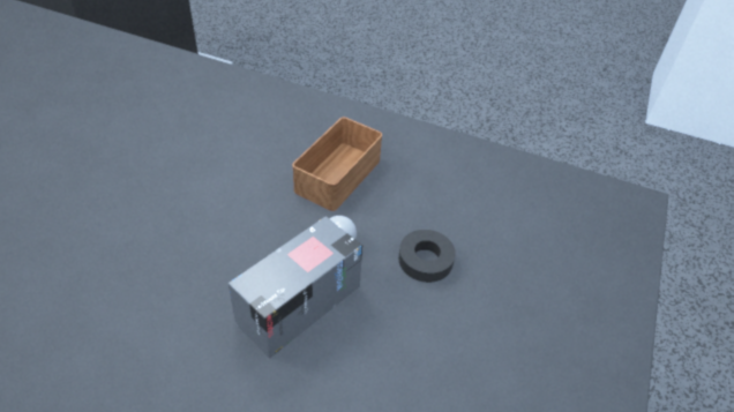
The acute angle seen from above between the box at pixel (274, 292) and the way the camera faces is 41°.
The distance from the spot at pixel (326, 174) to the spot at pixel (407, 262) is 7.7 inches.
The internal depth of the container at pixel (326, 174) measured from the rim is 1.9 inches.
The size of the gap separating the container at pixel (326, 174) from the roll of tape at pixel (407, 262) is 4.1 inches.
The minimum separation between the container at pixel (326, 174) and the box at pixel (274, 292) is 3.1 inches.
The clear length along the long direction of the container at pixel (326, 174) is 4.8 inches.
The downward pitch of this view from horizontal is 46°.
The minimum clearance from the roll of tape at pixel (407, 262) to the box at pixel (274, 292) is 2.3 inches.
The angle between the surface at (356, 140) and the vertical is 0°.
